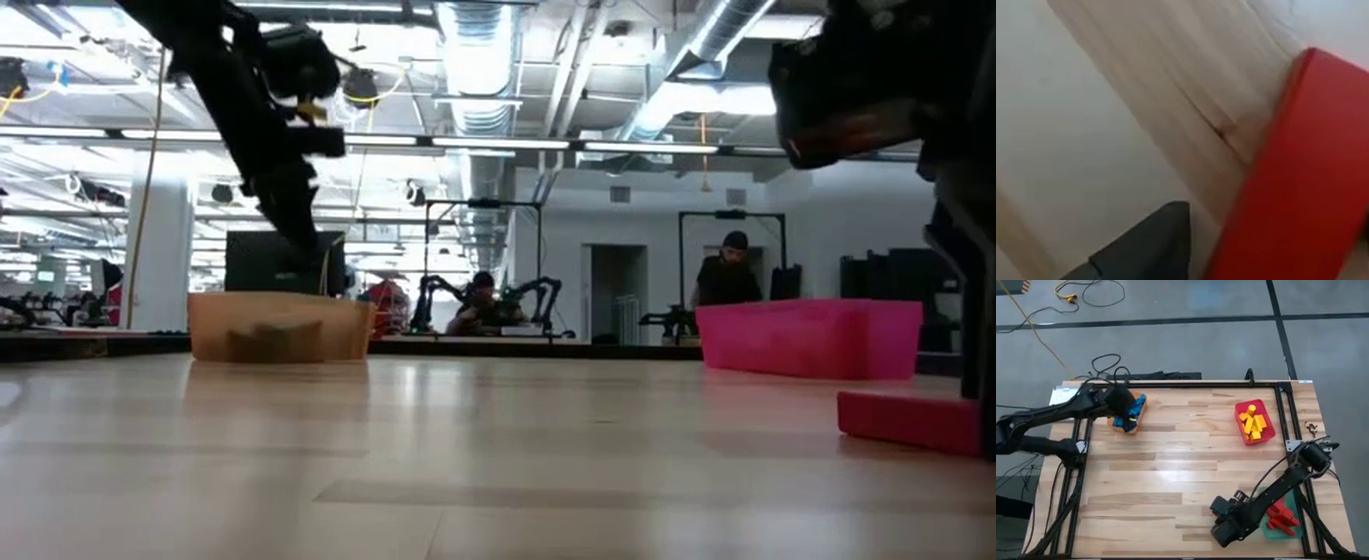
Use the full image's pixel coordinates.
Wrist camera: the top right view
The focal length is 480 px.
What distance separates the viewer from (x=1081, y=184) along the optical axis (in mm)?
111

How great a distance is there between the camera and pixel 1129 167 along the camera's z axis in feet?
0.36

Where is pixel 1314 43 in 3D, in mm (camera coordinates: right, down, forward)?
(29, -21, 104)

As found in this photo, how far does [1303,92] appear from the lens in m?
0.09

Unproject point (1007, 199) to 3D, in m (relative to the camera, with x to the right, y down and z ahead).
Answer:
(-0.039, 0.013, 0.113)

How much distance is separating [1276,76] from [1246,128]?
13 millimetres

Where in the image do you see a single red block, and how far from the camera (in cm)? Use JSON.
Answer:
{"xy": [1301, 228], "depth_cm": 9.5}

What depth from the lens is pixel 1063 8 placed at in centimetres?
10.8

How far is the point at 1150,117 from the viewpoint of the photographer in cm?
10.9

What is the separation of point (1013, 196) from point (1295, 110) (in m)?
0.07

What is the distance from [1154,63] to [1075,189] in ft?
0.11

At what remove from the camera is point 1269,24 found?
104 millimetres

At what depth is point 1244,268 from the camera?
0.316 ft

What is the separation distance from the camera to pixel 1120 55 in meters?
0.11
